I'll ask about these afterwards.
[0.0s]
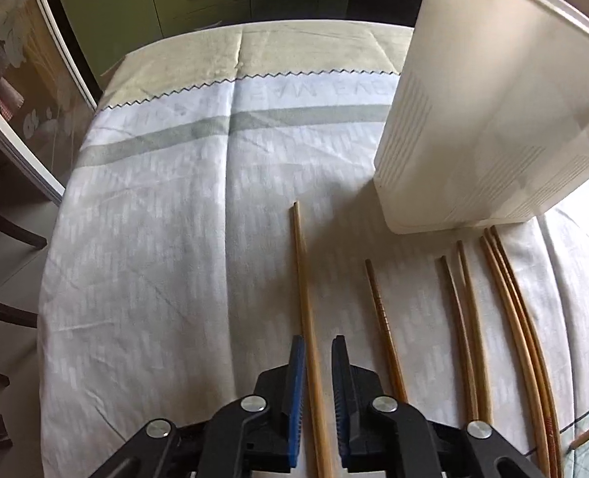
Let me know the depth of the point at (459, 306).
It's 16.3 cm away.
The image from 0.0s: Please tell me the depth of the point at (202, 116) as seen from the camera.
It's about 23.2 cm away.
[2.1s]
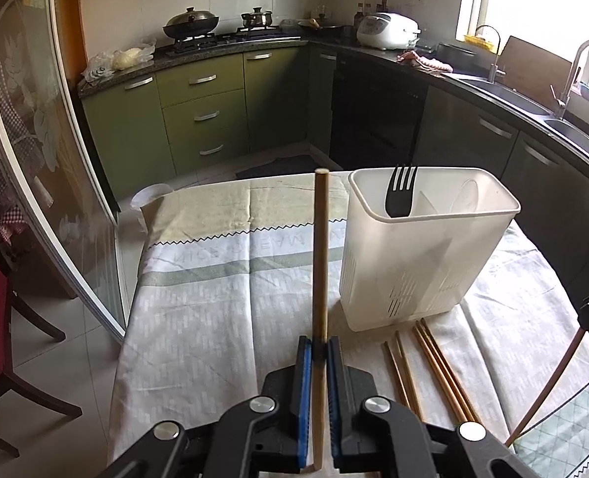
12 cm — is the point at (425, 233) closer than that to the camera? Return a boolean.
False
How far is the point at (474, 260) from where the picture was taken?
Depth: 24.2 cm.
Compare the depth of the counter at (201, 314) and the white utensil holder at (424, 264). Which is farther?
The counter is further away.
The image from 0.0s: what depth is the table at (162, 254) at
Estimated at 18.0 cm.
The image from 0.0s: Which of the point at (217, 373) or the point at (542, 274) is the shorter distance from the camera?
The point at (217, 373) is nearer.
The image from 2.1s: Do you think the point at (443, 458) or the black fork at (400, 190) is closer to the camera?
The point at (443, 458), by the look of it.
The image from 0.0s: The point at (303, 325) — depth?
The camera is 16.2 cm from the point at (303, 325).
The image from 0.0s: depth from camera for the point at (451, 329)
About 16.0 cm from the camera.
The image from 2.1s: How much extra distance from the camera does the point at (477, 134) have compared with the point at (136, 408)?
About 62.7 cm.
